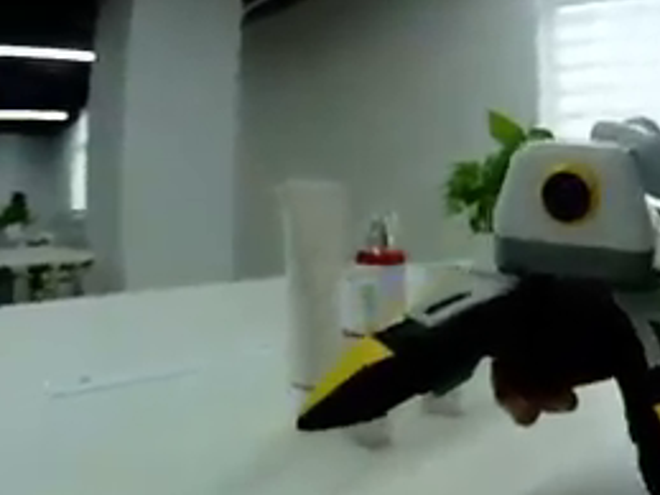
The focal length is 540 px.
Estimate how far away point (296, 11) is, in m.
3.773
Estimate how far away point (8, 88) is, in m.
4.373
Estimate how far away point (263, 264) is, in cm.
410.5
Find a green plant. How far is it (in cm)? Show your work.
Location: (475, 179)
Opposite edges: (462, 212), (519, 124)
Size in the image = √((519 − 462)² + (212 − 124)²) = 105 px
Actual size ≈ 23.5 cm
Depth = focal length × actual size ÷ size in the image = 540 × 23.5 ÷ 105 = 120.9 cm
